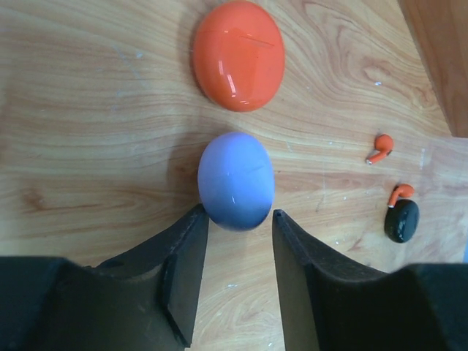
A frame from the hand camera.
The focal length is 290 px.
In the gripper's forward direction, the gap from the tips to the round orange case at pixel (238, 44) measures 1.6 inches.
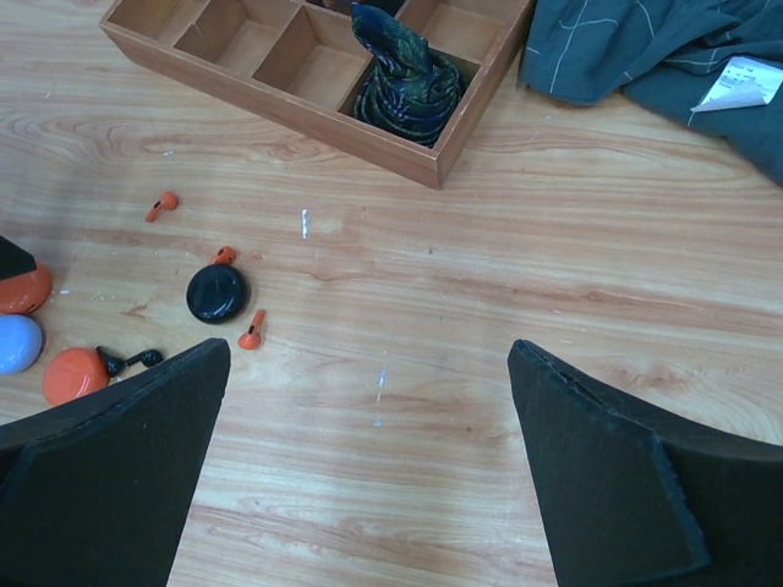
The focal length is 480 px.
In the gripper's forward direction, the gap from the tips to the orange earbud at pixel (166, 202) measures 9.5 inches.
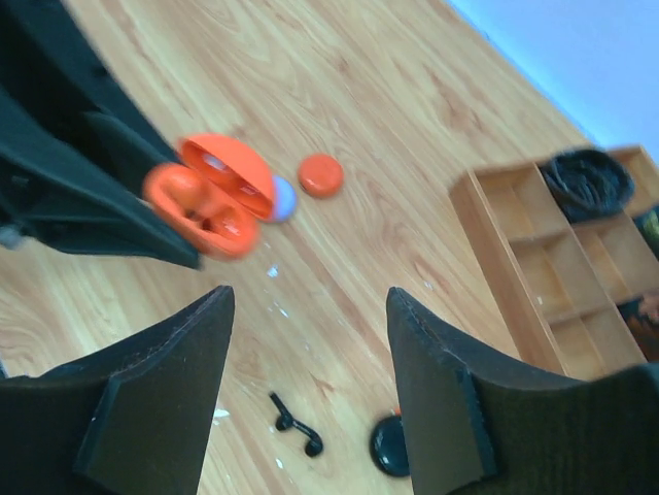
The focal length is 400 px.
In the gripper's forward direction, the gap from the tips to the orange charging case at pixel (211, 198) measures 1.5 inches.
